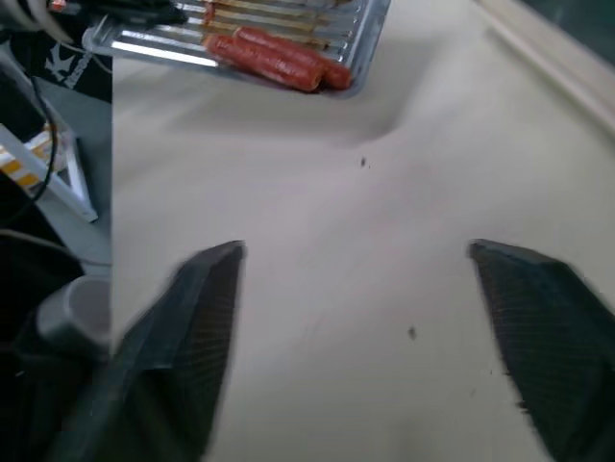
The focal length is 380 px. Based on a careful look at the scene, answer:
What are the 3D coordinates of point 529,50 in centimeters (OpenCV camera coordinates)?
(17.8, -14.2, 29.4)

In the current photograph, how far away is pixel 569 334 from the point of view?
0.064 metres

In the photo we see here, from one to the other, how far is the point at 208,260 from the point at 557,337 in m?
0.068

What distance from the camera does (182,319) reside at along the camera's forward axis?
6.5 cm

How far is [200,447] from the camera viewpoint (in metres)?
0.068

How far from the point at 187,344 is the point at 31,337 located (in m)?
0.446

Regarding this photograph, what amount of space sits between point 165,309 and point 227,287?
0.019m

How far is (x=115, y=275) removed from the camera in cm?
25.8

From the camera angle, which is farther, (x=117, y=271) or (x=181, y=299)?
(x=117, y=271)

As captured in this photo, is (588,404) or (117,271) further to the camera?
(117,271)

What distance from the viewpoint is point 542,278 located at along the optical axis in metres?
0.073

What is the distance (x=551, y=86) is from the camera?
10.82 inches

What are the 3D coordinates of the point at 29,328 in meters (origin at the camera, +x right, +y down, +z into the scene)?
(-0.298, 0.106, 0.410)

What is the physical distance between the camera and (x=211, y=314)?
0.239 feet

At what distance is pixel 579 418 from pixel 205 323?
6.5cm

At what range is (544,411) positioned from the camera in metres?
0.071

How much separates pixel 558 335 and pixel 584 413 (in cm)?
1.2

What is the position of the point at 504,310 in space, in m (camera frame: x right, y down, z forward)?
(0.046, 0.018, 0.086)

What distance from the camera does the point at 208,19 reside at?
340 mm

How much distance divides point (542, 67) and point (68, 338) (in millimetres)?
509
